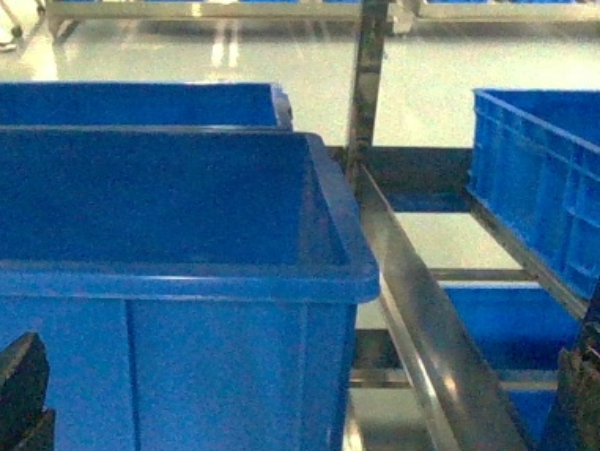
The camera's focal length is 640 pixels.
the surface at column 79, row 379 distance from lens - 36.7 centimetres.
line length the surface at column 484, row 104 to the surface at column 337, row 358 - 70.5 centimetres.
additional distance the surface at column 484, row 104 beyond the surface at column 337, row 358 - 60.4 centimetres.
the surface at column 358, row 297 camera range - 33.6 centimetres.
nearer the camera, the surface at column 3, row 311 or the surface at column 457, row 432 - The surface at column 3, row 311.
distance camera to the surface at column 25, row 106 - 94.1 centimetres.
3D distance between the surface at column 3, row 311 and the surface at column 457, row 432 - 35.5 centimetres.
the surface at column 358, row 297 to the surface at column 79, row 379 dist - 17.0 centimetres.
